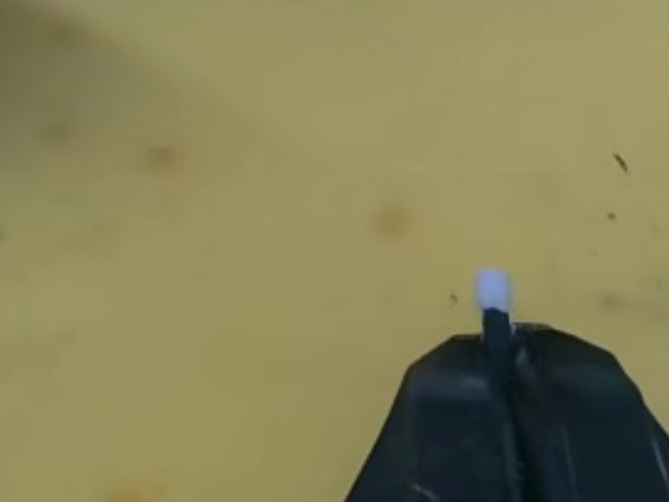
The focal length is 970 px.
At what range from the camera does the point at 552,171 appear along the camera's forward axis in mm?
125

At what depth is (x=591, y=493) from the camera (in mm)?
69

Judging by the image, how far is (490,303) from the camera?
0.112m

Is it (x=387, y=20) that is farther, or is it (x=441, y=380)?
(x=387, y=20)

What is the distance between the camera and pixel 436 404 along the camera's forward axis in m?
0.081

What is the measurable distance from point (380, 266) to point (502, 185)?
2.1cm

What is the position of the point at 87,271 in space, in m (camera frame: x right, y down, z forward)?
(-0.030, 0.003, 0.119)

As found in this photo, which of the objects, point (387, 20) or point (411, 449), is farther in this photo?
point (387, 20)

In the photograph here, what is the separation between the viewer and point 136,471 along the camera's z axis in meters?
0.101

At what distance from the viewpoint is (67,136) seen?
0.134 m

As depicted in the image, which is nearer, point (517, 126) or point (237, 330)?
point (237, 330)

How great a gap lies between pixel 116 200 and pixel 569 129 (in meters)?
0.061

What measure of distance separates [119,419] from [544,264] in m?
0.052

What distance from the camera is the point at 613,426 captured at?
7.5cm

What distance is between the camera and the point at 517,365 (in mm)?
88

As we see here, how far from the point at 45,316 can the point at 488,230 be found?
5.4 centimetres

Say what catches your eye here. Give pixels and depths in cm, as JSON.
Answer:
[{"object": "white-tipped match", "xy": [490, 296], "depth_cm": 11.2}]

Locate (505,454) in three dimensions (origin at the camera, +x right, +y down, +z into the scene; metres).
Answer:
(0.013, 0.016, 0.074)
